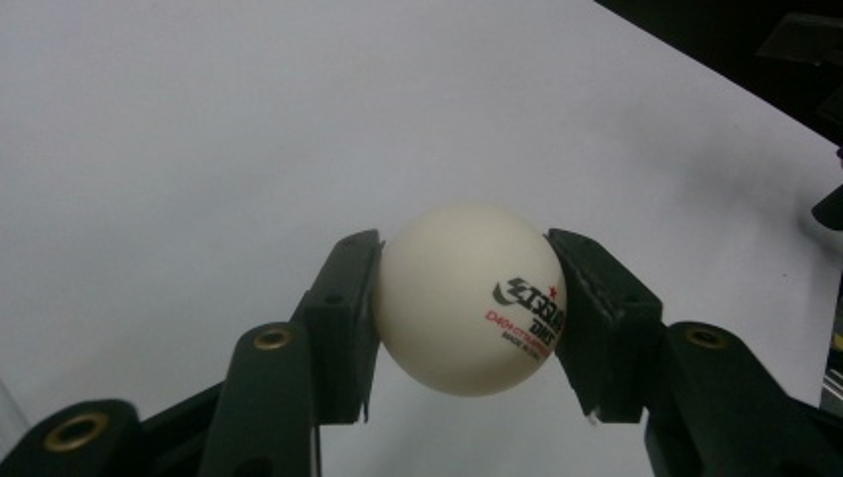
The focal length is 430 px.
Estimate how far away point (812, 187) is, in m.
0.36
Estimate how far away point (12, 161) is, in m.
0.20
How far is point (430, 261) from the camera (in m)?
0.07
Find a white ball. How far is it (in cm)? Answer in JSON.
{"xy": [470, 291], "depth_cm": 6.8}
